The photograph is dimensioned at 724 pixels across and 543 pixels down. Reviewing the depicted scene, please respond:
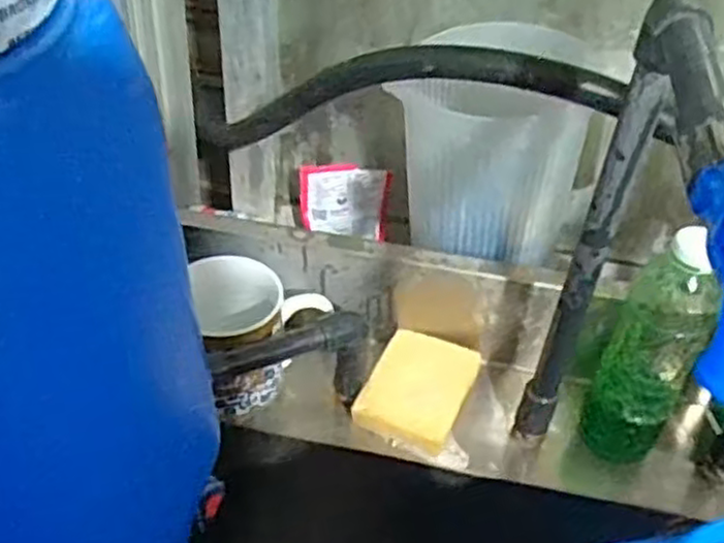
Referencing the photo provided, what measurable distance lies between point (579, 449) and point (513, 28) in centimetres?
34.0

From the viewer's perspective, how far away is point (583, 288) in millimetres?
502

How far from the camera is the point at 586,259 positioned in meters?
0.48

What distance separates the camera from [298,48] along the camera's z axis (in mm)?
679

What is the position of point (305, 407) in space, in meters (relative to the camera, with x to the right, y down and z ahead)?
(-0.048, 0.115, 0.651)

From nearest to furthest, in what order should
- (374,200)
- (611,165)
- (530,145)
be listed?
(611,165), (530,145), (374,200)

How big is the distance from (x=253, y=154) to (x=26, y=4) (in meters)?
0.54

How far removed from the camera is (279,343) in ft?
1.83

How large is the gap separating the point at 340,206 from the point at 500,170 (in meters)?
0.21

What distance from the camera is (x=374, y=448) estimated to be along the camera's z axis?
24.31 inches

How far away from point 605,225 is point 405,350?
0.23 m

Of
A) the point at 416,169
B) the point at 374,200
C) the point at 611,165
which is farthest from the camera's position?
the point at 374,200

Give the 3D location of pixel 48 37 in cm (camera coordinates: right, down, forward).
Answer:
(-9.4, -7.0, 23.0)

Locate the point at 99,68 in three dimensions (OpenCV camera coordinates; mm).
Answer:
(-88, -68, 258)

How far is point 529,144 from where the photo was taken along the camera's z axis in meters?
0.54

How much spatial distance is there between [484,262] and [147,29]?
0.34m

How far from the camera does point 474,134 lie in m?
0.54

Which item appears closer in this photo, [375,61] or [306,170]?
[375,61]

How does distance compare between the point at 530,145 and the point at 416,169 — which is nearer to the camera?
the point at 530,145

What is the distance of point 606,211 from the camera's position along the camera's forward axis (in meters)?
0.46

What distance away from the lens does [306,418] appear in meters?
0.65

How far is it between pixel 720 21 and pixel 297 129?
37.2 cm
